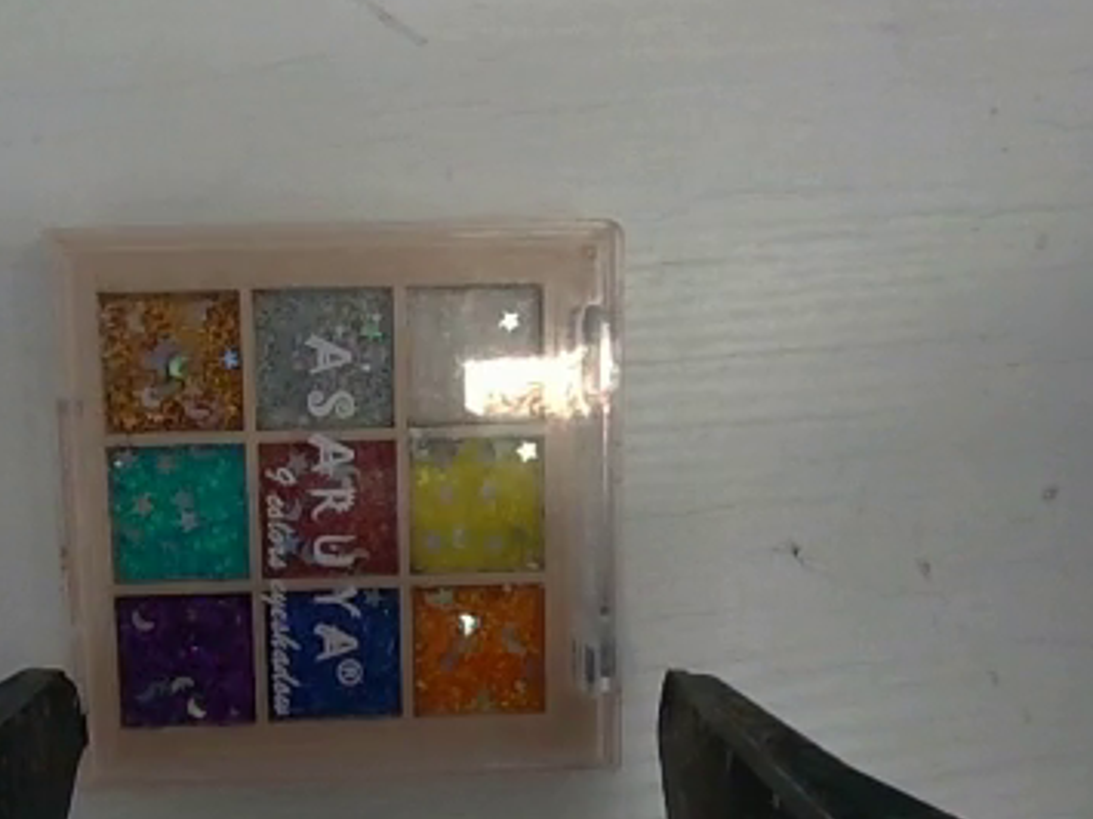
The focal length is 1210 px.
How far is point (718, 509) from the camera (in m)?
0.16
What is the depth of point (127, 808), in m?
0.16
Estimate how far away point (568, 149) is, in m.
0.16
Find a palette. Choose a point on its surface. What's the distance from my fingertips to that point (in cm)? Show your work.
Where the fingertips would meet: pixel (361, 702), depth ≈ 14.9 cm
Palette: pixel (337, 438), depth ≈ 15.8 cm
Ahead = object depth - fingertip depth = 15.8 - 14.9 = 0.9 cm
Right of the fingertips ≈ -0.4 cm
Down from the fingertips ≈ -3.3 cm
Distance = sqrt(ahead^2 + right^2 + down^2) = sqrt(0.9^2 + (-0.4)^2 + (-3.3)^2) = 3.4 cm
